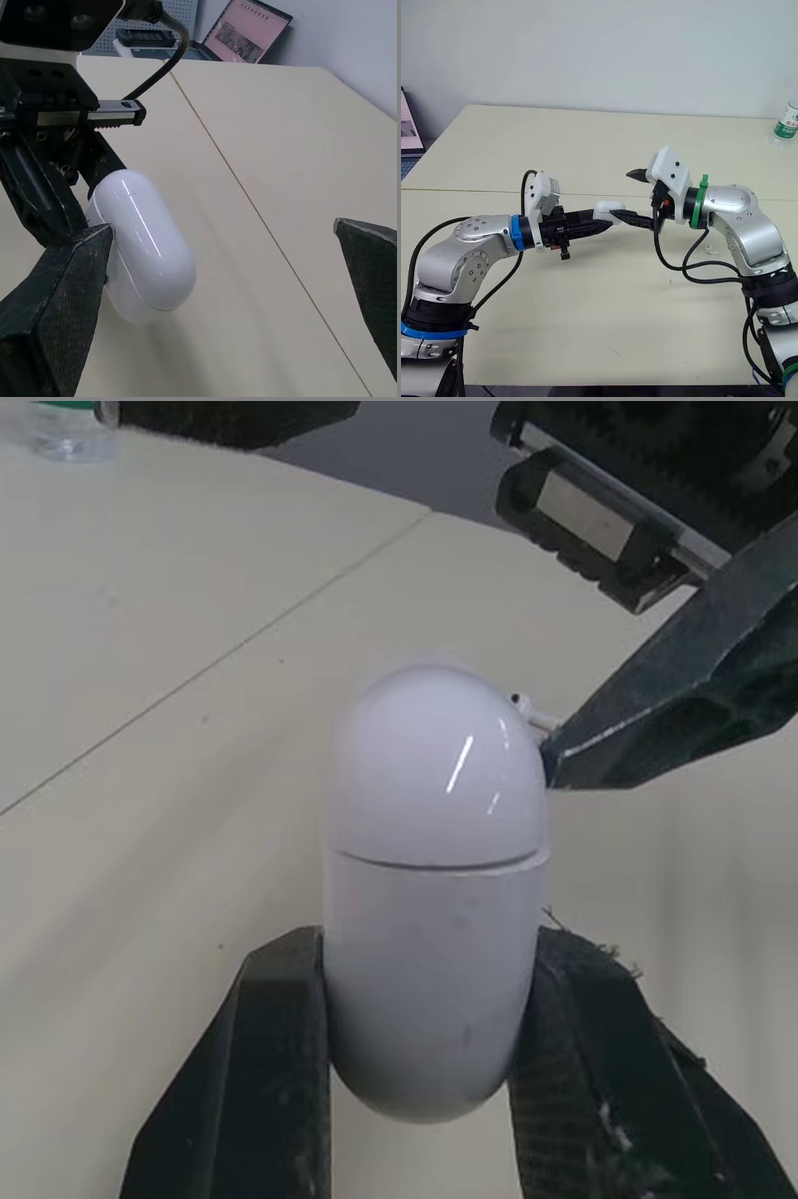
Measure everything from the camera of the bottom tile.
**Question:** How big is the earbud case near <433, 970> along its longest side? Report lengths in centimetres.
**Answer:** 4.3 cm.

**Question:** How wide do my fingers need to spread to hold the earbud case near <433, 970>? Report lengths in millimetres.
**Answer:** I'd say 20 mm.

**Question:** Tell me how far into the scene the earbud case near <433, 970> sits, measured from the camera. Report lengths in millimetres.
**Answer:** Close to 74 mm.

